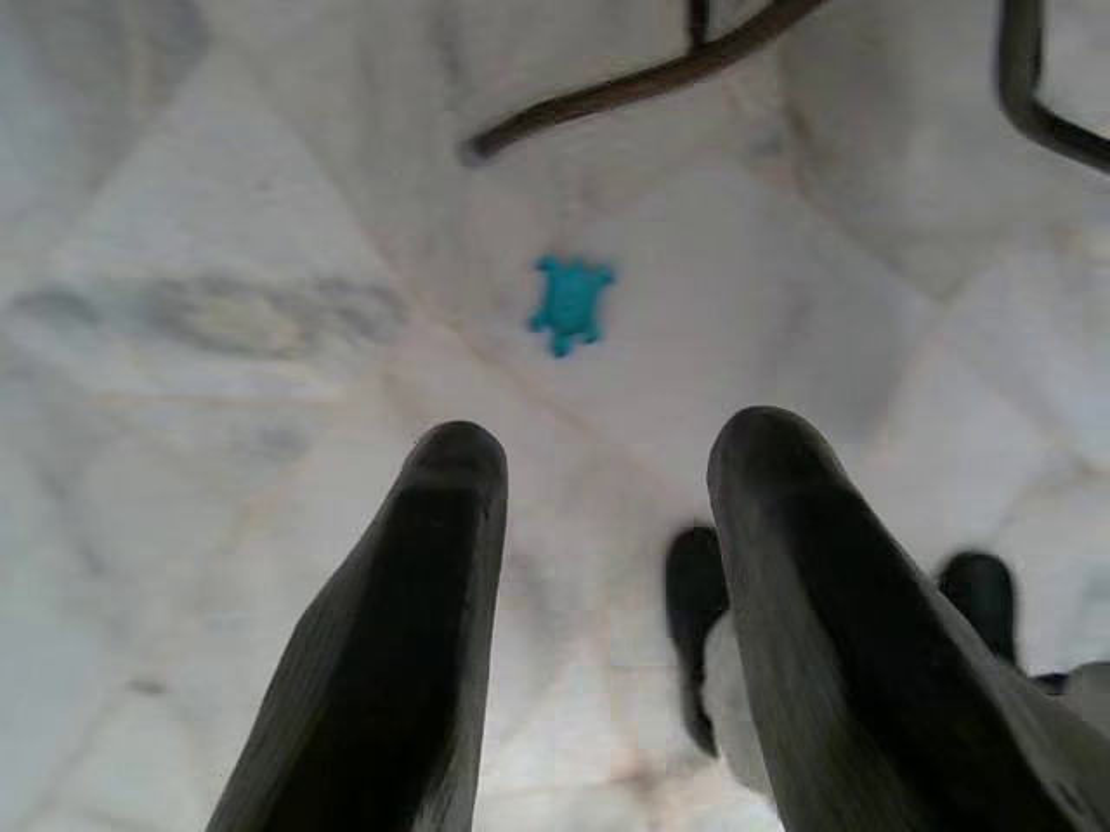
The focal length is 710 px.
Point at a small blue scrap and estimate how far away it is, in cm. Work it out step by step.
Pixel: (569, 302)
Endpoints: (565, 355), (577, 257)
Size in the image = √((577 - 565)² + (355 - 257)²) = 99 px
Actual size ≈ 8.8 cm
Depth = focal length × actual size / size in the image = 710 × 8.8 / 99 = 63.1 cm
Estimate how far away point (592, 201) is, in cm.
63.9
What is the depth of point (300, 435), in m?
0.65
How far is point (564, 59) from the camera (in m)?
0.65
